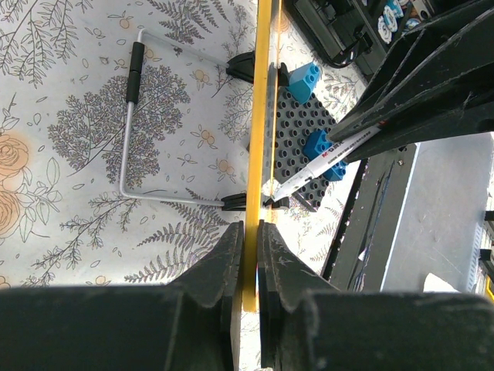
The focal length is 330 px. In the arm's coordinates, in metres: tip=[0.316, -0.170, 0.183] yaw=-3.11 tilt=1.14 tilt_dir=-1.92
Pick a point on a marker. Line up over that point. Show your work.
Marker: at (331, 156)
Going straight down, the gripper lands at: (130, 231)
Gap right in the image ≈ 0.062 m
Gap up in the image ≈ 0.044 m
Image right, in the arm's axes = (cos(yaw), sin(yaw)) = (cos(-3.11), sin(-3.11)) = (-1.000, -0.032)
Image up, in the arm's axes = (-sin(yaw), cos(yaw)) = (0.032, -1.000)
Move = gap right × image right + gap up × image up = 0.062 × (-1.000, -0.032) + 0.044 × (0.032, -1.000) = (-0.061, -0.046) m
Goal = tip + move = (0.316, -0.170) + (-0.061, -0.046) = (0.255, -0.216) m
Distance to move = √((-0.061)² + (-0.046)²) = 0.076 m
Already lined up (within 0.02 m)? 0.076 ≥ 0.02, so no
